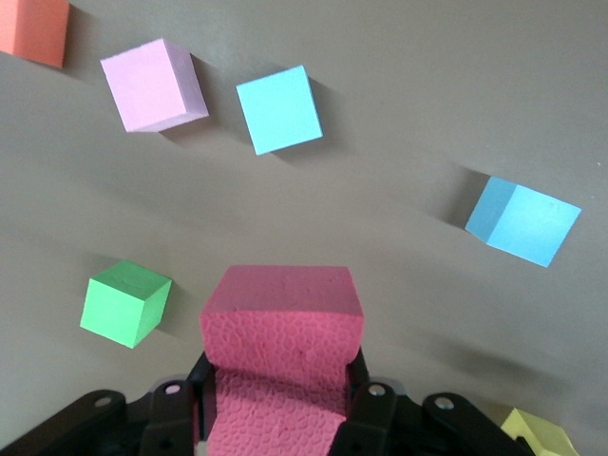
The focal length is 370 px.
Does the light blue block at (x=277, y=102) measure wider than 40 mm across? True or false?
True
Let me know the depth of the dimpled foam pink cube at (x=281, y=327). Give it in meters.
Approximately 0.128 m
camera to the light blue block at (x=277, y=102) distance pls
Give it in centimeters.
Approximately 31.2 cm
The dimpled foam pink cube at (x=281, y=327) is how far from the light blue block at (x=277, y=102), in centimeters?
Approximately 23.3 cm
